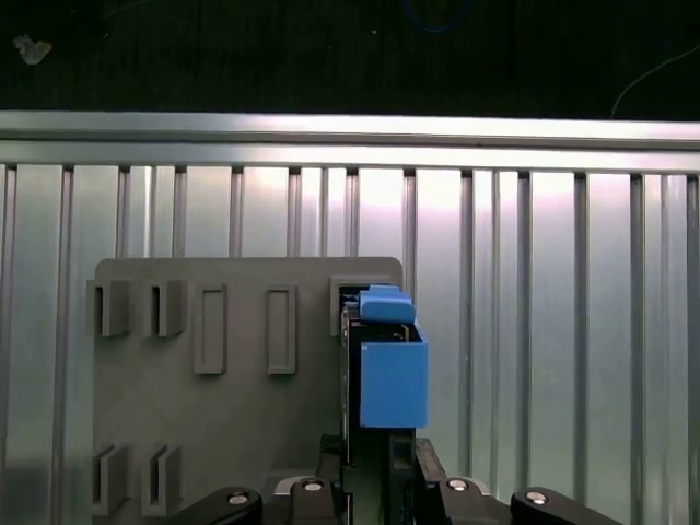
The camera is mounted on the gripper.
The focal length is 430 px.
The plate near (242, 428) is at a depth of 28.1 centimeters.
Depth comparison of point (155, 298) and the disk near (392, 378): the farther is point (155, 298).
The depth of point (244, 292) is 28.1 centimeters.
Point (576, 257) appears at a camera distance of 29.4 centimeters.
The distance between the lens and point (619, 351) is 29.2 centimeters.
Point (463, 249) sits 29.4 centimeters from the camera.
